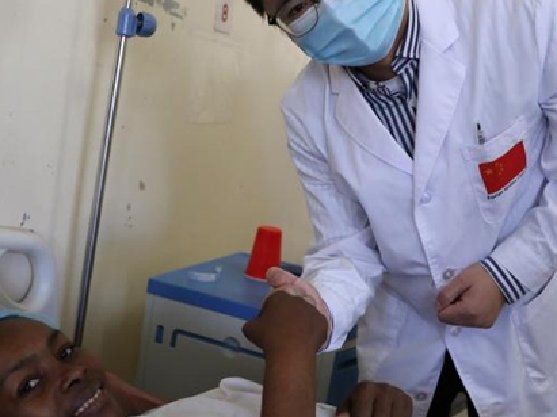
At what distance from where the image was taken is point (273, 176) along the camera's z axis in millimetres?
3109

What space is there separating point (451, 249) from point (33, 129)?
92 centimetres

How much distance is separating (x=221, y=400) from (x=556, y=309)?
669 mm

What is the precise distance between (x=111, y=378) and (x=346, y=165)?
63 cm

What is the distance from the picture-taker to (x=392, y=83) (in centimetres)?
146

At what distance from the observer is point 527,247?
1.37 metres

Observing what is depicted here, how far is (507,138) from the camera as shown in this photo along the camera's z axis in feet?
4.60

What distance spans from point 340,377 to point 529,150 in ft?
2.56

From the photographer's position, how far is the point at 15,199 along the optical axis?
164 cm

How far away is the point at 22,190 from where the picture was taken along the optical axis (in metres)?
1.65

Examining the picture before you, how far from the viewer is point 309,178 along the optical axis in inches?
61.6

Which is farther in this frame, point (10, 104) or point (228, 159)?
point (228, 159)

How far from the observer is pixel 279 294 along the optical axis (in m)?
1.20

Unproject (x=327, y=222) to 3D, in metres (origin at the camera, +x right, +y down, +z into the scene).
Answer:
(0.10, 0.03, 1.54)

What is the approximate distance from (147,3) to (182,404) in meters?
1.13

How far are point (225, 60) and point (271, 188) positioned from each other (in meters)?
0.70

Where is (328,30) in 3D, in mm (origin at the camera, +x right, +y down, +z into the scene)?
(83, -296, 1277)

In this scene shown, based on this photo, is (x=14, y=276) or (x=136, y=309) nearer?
(x=14, y=276)

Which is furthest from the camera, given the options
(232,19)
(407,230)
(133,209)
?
(232,19)

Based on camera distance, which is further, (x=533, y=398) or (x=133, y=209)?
(x=133, y=209)

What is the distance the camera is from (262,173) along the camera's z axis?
304 centimetres

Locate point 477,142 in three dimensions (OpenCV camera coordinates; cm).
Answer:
(36, -12, 141)

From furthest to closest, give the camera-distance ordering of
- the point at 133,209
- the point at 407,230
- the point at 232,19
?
the point at 232,19
the point at 133,209
the point at 407,230
